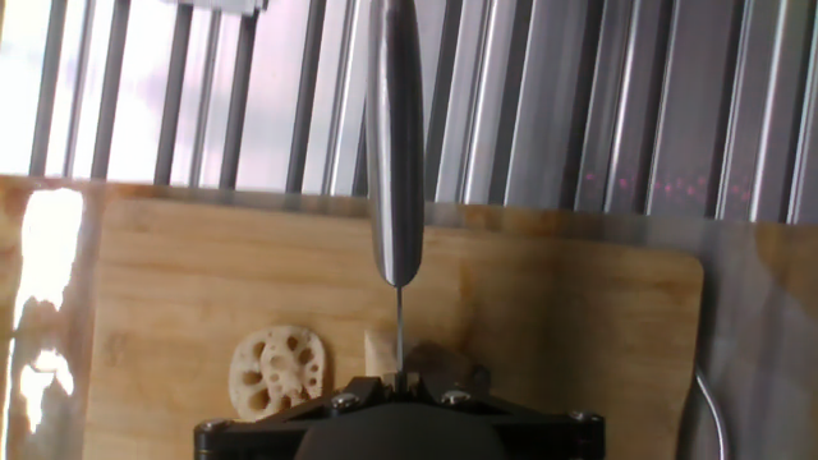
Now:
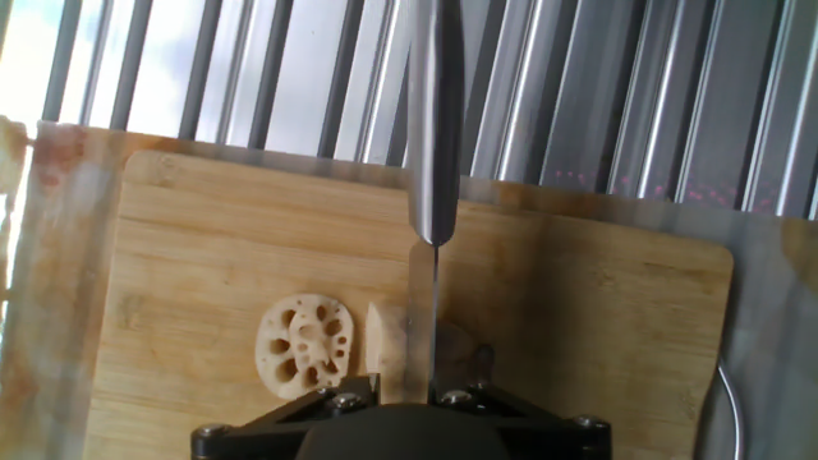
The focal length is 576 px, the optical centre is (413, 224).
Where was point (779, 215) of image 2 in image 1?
[752, 220]
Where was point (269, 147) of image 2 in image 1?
[239, 185]
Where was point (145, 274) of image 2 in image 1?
[127, 313]
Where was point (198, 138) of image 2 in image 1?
[173, 180]
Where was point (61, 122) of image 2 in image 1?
[48, 172]
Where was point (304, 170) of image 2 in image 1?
[274, 207]
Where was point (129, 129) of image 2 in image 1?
[109, 177]
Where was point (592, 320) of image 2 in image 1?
[562, 337]
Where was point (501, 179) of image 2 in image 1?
[466, 202]
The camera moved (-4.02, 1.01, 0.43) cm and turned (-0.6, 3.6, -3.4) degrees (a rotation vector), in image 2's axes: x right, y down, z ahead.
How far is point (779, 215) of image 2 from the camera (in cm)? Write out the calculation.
Same point in image 1: (752, 220)
Lens distortion: small
Without the rotation = (752, 220) rotated by (0.6, -3.6, 3.4) degrees = (705, 233)
Shift in x = 705 - 779 = -74 px
Pixels from centre = 705 - 413 = 292 px
Depth = (focal length · move right - pixels from centre · move ahead) / shift = (576 · (-4.02) - 292 · 0.43) / (-74) = (-2315.52 - 125.56) / (-74) = -2441.08 / (-74) = 33.0 cm
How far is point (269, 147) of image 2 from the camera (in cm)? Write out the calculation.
Same point in image 1: (239, 185)
Lens distortion: small
Without the rotation = (239, 185) rotated by (0.6, -3.6, 3.4) degrees = (201, 166)
Shift in x = 201 - 269 = -68 px
Pixels from centre = 201 - 413 = -212 px
Depth = (focal length · move right - pixels from centre · move ahead) / shift = (576 · (-4.02) - (-212) · 0.43) / (-68) = (-2315.52 - (-91.16)) / (-68) = -2224.36 / (-68) = 32.7 cm
